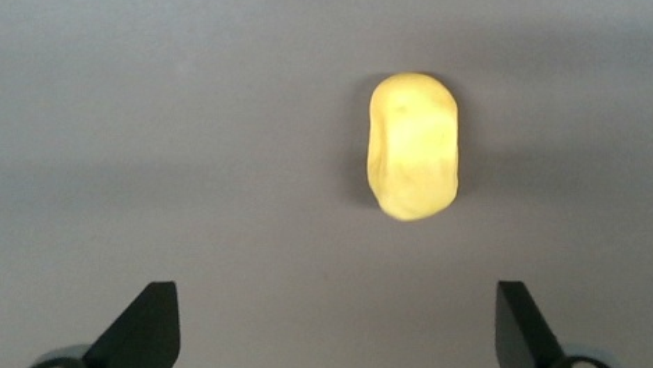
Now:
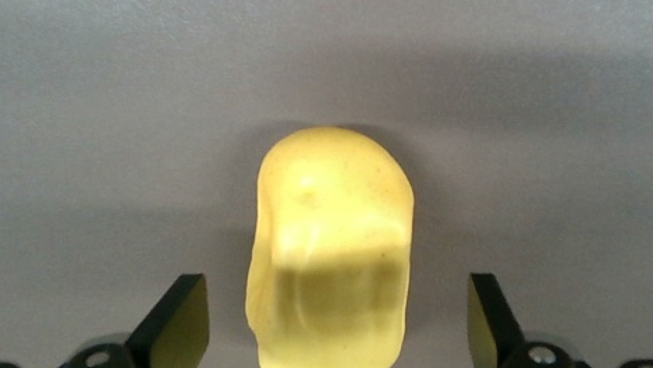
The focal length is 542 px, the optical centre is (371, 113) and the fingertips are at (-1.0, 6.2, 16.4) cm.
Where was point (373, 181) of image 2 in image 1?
[435, 98]
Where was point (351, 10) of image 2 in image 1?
out of view
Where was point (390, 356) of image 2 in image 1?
[452, 193]
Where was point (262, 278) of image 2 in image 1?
[378, 157]
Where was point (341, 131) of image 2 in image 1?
[417, 74]
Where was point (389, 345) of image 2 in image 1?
[450, 187]
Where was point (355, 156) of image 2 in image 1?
[425, 86]
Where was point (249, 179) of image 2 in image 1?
[364, 108]
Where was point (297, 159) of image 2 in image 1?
[392, 90]
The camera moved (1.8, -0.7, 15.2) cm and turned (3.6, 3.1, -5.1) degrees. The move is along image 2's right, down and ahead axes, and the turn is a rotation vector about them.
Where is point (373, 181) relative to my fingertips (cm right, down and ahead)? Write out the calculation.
Same point in image 1: (435, 98)
Lens distortion: small
Without the rotation = (435, 98) rotated by (-3.6, -3.1, 5.1) degrees = (405, 136)
Shift in y = 136 - 181 = -45 px
Pixels from centre = 136 - 113 = 23 px
Depth = (focal length · move down - pixels from centre · move ahead) / shift = (542 · (-0.7) - 23 · 15.2) / (-45) = (-379.4 - 349.6) / (-45) = -729 / (-45) = 16.2 cm
Right of the camera = (x - centre x) · depth / focal length = (373 - 371) · 16.2 / 542 = 0.1 cm
Down from the camera = (y - centre y) · depth / focal length = (181 - 113) · 16.2 / 542 = 2.0 cm
From the fingertips = (right, down, depth) - fingertips = (0.1, 2.0, 16.2) - (-1.0, 6.2, 16.4) = (1.1, -4.2, -0.2) cm
Would closing now pinch that exact spot? no
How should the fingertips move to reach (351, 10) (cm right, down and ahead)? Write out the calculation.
Same point in image 1: out of view, so can't triangulate
Depth ≈ 18.8 cm
Right of the camera = (x - centre x) · depth / focal length = (351 - 371) · 18.8 / 542 = -0.7 cm
Down from the camera = (y - centre y) · depth / focal length = (10 - 113) · 18.8 / 542 = -3.6 cm
From the fingertips = (right, down, depth) - fingertips = (-0.7, -3.6, 18.8) - (-1.0, 6.2, 16.4) = (0.3, -9.8, 2.4) cm
Would closing now pinch that exact spot? no
